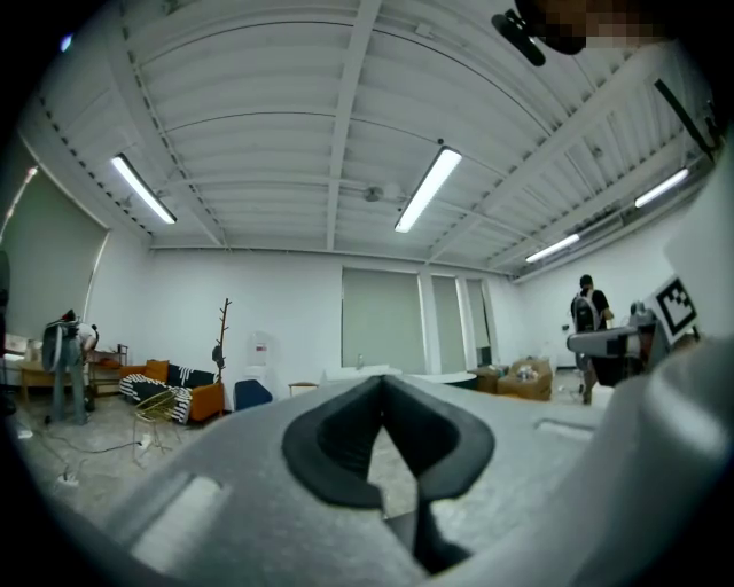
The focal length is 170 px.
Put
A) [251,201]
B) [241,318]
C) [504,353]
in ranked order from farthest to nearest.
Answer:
[504,353] → [241,318] → [251,201]

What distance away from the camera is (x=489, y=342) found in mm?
3691

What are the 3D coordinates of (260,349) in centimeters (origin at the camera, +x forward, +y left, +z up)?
(213.1, 161.6, -84.0)

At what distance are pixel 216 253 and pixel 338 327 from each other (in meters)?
2.547

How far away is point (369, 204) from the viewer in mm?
2137

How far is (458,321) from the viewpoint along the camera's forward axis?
3.533m

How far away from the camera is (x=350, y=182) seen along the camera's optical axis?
1.608 meters

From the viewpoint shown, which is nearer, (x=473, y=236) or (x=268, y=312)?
(x=268, y=312)

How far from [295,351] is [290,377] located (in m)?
0.405

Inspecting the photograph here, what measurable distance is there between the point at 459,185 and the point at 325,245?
2.180 meters

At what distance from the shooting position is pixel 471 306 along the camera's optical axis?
380.2cm

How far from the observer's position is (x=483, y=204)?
2.002m

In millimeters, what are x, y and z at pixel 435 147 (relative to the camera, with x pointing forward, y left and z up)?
(1353, -582, 1386)

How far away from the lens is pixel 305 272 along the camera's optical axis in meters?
2.817

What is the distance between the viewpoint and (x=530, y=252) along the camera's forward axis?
3152 mm

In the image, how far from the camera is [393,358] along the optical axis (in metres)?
2.920

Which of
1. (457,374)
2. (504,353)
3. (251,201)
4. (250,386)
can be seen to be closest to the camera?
(250,386)

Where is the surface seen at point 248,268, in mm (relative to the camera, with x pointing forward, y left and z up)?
(2519, 2121, 354)

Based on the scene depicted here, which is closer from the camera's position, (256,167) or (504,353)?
(256,167)

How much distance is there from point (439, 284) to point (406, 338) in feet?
4.683

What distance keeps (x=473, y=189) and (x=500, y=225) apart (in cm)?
84.7

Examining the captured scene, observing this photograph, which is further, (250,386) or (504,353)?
(504,353)

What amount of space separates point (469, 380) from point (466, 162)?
2987 millimetres
